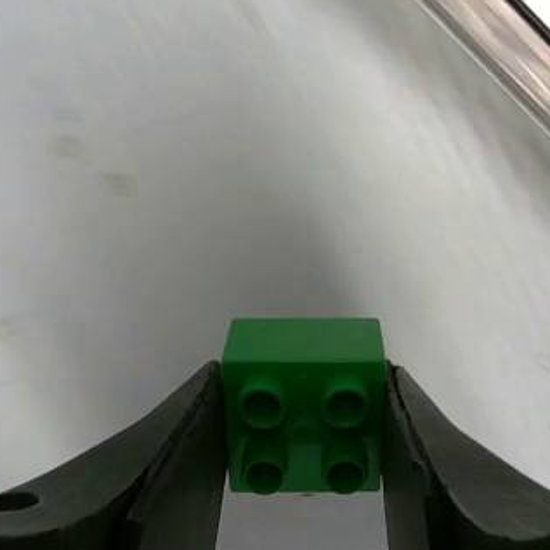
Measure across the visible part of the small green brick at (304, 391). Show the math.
True size ≈ 3.6 cm
Endpoints: (304, 320), (304, 491)
Size in pixels = 491 - 320 = 171 px
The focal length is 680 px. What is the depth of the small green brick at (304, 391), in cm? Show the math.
Depth = focal length × true size / size in pixels = 680 × 3.6 / 171 = 14.3 cm
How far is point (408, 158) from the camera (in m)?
0.169
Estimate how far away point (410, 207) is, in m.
0.172
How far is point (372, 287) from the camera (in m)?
0.179
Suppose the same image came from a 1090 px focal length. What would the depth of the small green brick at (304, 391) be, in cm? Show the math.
Depth = focal length × true size / size in pixels = 1090 × 3.6 / 171 = 22.9 cm
